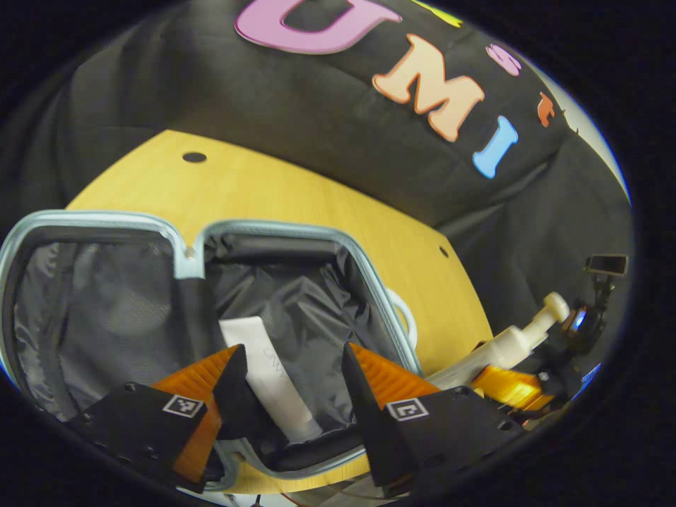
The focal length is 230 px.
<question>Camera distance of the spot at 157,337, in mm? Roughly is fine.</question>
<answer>135 millimetres.</answer>
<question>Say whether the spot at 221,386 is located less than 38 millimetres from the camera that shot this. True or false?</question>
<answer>False.</answer>
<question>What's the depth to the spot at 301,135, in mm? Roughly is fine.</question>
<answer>494 millimetres.</answer>
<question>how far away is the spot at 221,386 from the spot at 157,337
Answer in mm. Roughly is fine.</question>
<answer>111 millimetres.</answer>
